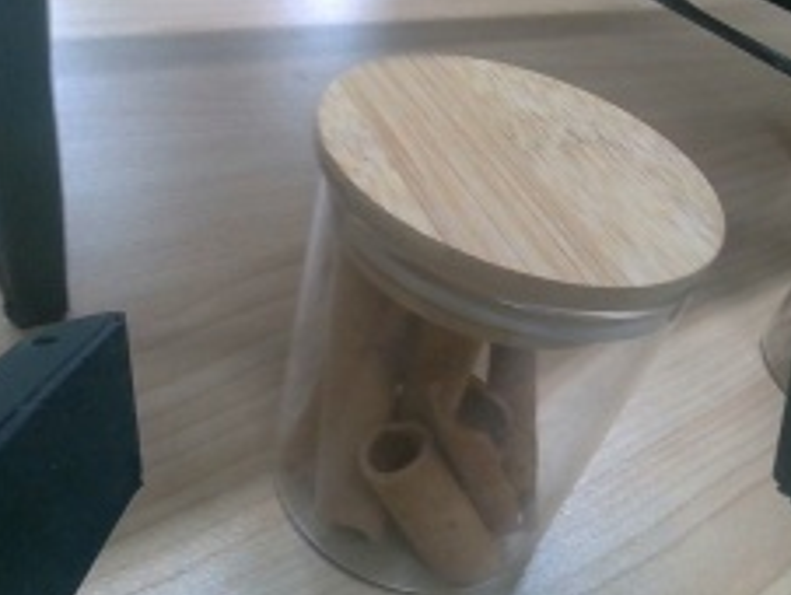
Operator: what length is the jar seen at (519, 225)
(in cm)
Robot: About 9.9 centimeters.
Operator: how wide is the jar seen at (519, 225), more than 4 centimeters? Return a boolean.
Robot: true
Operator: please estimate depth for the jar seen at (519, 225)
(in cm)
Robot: 10.6 centimeters from the camera.
